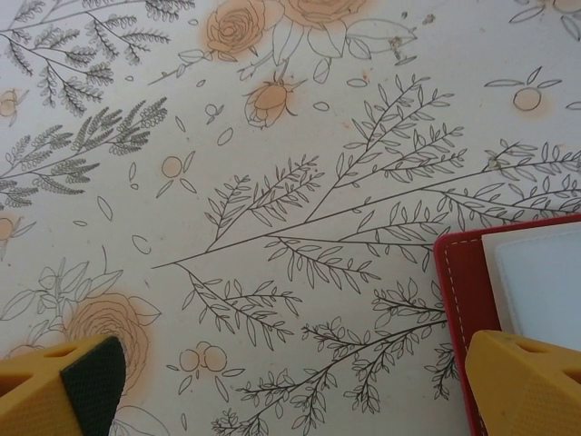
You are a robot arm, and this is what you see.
Query: Should the TCP slide left or right to align with the card holder at (457, 291)?
Result: right
Query: on the wrist cam picture how far up or down is the cloth at (272, 182) from where the fingers aim
Report lengths in mm.
Result: up: 26 millimetres
Query: How far ahead along the tool axis is the cloth at (272, 182) from the TCP? Report lengths in mm.
Result: 60 millimetres
Query: How far in the gripper's pointing direction does the card holder at (457, 291) lie beyond the fingertips? Report lengths in mm.
Result: 21 millimetres
Query: How far sideways must you move the gripper to be aligned with the cloth at (272, 182)? Report lengths in mm.
Result: left: 8 millimetres
